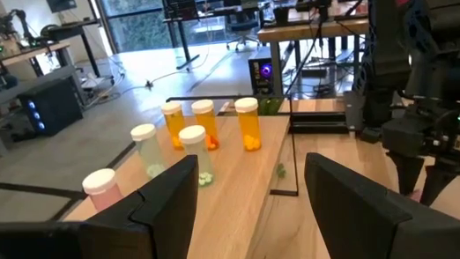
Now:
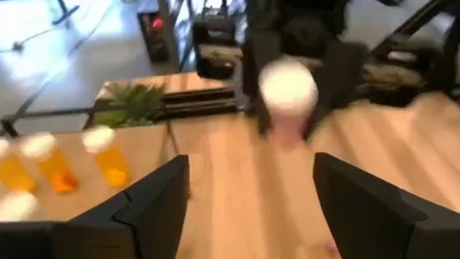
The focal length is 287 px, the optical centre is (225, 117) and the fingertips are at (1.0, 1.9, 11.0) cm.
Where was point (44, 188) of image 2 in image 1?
[193, 146]
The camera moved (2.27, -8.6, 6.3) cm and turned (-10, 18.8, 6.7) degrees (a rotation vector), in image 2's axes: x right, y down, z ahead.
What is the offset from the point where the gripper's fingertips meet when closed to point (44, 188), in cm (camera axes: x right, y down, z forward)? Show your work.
In image 1: (193, 146)
Lens distortion: small
Corrected for the turn = (193, 146) rotated by (10, -18.8, -6.7) degrees = (92, 106)
Disparity in y = 106 - 188 = -82 px
Pixels from centre = 106 - 117 = -11 px
Depth = (focal length · move down - pixels from centre · move ahead) / disparity = (287 · (-8.6) - (-11) · 6.3) / (-82) = (-2468.2 - (-69.3)) / (-82) = -2398.9 / (-82) = 29.3 cm
Right of the camera ≈ -18.7 cm
Down from the camera ≈ 7.4 cm
Offset = (right, down, depth) - fingertips = (-18.7, 7.4, 29.3) - (1.0, 1.9, 11.0) = (-19.7, 5.5, 18.3) cm
Between the fingers? no
